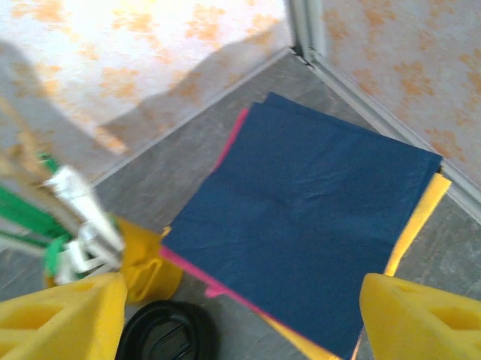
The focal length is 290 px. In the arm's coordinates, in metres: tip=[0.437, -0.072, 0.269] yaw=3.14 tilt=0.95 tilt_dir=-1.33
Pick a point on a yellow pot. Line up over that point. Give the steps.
Yellow pot: pixel (146, 262)
Going straight down, the gripper lands at: (312, 308)
Gap right in the picture: about -0.155 m
Gap up in the picture: about 0.044 m
Picture right, in the arm's axes = (cos(yaw), sin(yaw)) = (cos(3.14), sin(3.14)) = (-1.000, 0.002)
Picture up, in the arm's axes = (-sin(yaw), cos(yaw)) = (-0.002, -1.000)
Move = gap right * picture right + gap up * picture up = -0.155 * (-1.000, 0.002) + 0.044 * (-0.002, -1.000) = (0.155, -0.044) m
Goal = tip + move = (0.437, -0.072) + (0.155, -0.044) = (0.592, -0.116) m
Length of the move = sqrt(0.155^2 + (-0.044)^2) = 0.161 m
Lined up to begin with (within 0.02 m)? 0.161 >= 0.02, so no
